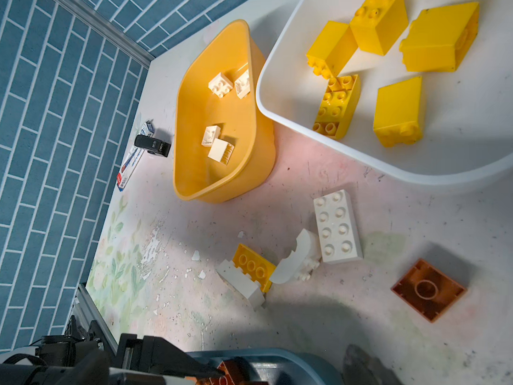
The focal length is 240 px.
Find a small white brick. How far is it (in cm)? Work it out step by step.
Pixel: (339, 240)
Endpoints: (329, 194), (343, 261)
Apparent size = √((343 - 329)² + (261 - 194)²) = 68 px
Physical size ≈ 6.4 cm
Distance from the camera = focal length · physical size / apparent size = 240 · 6.4 / 68 = 22.6 cm
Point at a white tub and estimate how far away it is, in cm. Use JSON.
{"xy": [490, 105], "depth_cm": 18.8}
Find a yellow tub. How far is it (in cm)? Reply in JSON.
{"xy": [200, 172], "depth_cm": 41.6}
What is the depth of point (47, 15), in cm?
62.1
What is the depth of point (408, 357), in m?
0.192
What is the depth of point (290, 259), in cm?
24.7
